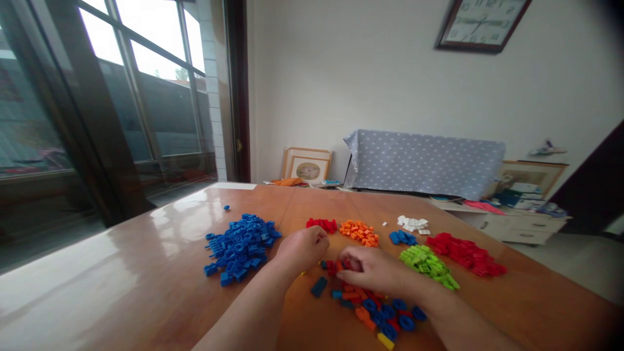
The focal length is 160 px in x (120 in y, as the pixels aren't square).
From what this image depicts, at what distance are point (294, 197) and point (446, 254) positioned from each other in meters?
0.593

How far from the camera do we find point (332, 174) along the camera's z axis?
5.371ft

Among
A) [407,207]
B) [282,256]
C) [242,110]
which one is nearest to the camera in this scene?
[282,256]

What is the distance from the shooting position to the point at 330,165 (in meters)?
1.653

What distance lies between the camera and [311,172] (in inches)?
65.04

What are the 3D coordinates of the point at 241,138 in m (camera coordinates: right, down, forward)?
(-0.608, -0.464, 1.307)

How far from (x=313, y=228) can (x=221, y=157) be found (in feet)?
4.933

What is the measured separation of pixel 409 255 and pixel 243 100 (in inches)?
60.94

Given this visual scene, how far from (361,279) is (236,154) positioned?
145.8 centimetres

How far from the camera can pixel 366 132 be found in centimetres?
130.8

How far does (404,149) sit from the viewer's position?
1.389 metres

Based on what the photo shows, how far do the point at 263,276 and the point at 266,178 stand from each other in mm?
1661

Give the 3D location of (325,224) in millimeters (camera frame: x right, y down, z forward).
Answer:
(40, 191, 507)

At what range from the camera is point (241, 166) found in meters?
1.490

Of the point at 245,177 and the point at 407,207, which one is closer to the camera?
the point at 407,207

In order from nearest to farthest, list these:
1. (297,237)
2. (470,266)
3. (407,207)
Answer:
(297,237) → (470,266) → (407,207)

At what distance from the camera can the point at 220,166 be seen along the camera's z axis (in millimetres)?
1535

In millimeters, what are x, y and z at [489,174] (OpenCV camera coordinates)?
(1696, -77, 1502)

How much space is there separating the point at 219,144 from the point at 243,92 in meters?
0.593

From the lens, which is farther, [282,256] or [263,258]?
[263,258]

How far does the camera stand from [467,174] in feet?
5.016

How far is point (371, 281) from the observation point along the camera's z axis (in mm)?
246
